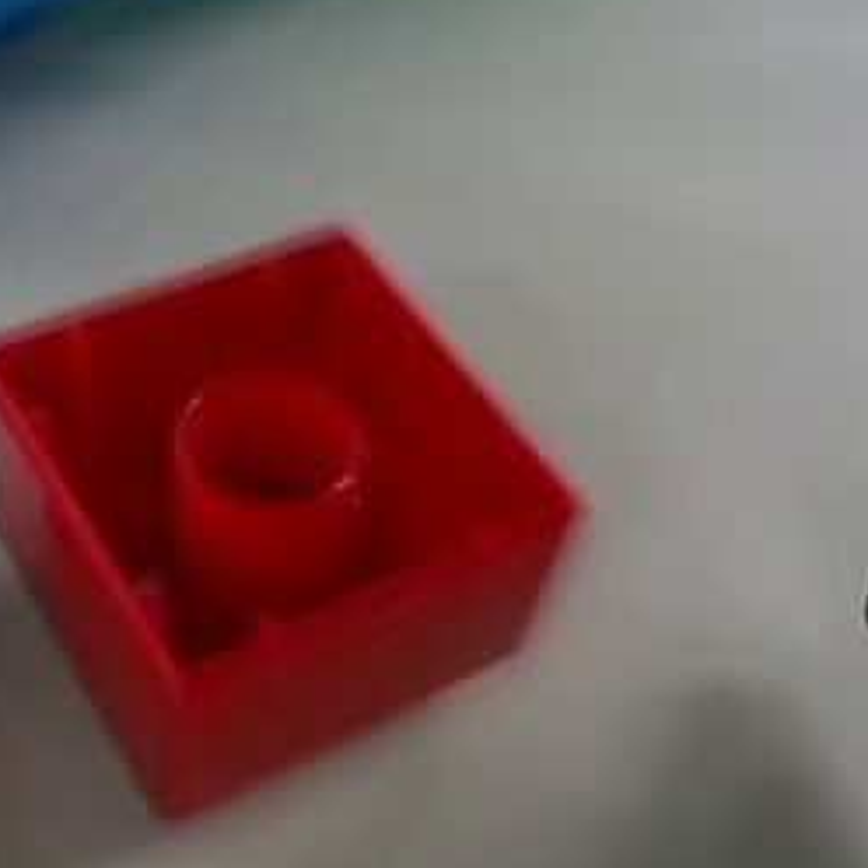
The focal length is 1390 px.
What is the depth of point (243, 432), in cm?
9.8
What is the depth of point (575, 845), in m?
0.100
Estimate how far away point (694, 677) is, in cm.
10.9
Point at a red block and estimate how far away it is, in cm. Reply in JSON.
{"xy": [271, 512], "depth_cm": 8.9}
